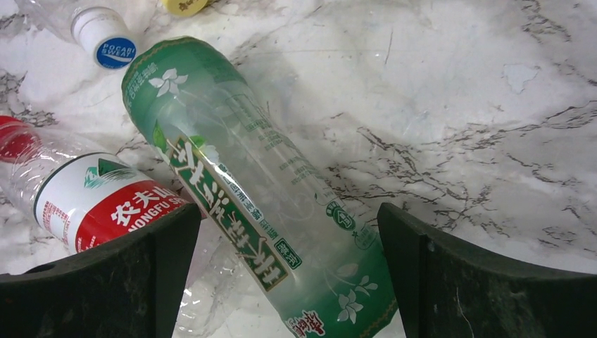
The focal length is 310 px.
(1) In a horizontally flipped copy of this photo, which side would the small red-labelled bottle at (x=90, y=198) be on compared with the green bottle at (x=312, y=253), right or left?
A: left
B: right
Solution: B
(2) Would a hand coming straight in from the left edge of the frame pass the green bottle at (x=312, y=253)'s horizontal position before reaching the small red-labelled bottle at (x=90, y=198)'s?
A: yes
B: no
Solution: B
